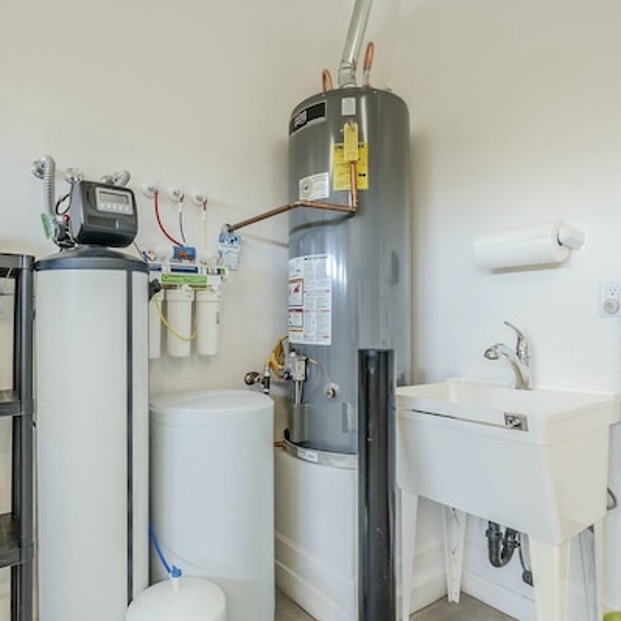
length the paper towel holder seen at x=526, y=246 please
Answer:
1 foot
